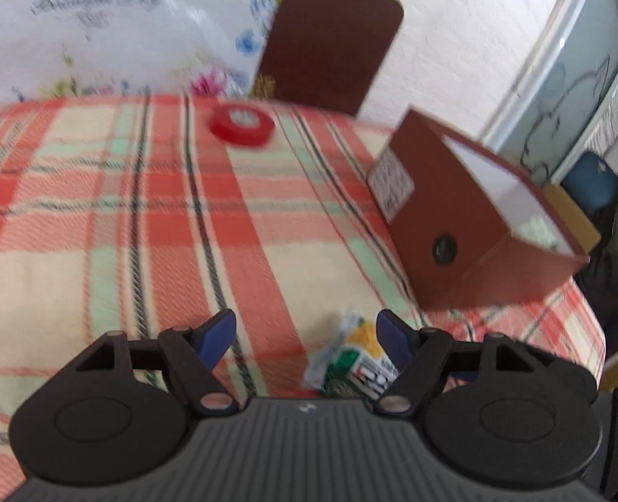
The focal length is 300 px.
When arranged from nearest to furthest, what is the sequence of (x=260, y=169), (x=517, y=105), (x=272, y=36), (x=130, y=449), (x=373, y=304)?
(x=130, y=449) < (x=373, y=304) < (x=260, y=169) < (x=272, y=36) < (x=517, y=105)

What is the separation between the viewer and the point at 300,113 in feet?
1.303

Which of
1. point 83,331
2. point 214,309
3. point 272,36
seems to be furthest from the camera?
point 272,36

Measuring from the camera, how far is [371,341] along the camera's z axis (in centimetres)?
16.3

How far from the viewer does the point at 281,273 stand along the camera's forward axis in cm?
20.9

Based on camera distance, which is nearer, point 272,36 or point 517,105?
point 272,36

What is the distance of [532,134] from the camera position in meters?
0.807

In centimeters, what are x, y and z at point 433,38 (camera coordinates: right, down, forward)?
(24.0, -40.4, 43.7)

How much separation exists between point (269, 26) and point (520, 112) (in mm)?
756

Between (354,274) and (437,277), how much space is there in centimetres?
6.9

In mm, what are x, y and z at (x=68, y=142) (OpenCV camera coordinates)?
(-220, -98, 198)

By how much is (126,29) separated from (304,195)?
0.990 feet

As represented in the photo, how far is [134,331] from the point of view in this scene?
13.7 centimetres

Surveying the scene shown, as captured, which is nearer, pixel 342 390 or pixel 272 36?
pixel 342 390

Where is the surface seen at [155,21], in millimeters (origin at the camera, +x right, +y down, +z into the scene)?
(-183, -272, 246)

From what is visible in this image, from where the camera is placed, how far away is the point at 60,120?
21.0cm

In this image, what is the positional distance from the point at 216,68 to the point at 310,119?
0.150 meters

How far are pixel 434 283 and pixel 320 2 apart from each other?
15.16 inches

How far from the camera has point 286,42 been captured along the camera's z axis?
34.6cm

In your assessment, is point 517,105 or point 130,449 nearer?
point 130,449

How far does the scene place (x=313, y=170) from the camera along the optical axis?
1.037 ft

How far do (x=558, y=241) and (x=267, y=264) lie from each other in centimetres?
41.2

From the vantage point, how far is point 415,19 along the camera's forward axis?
0.392m
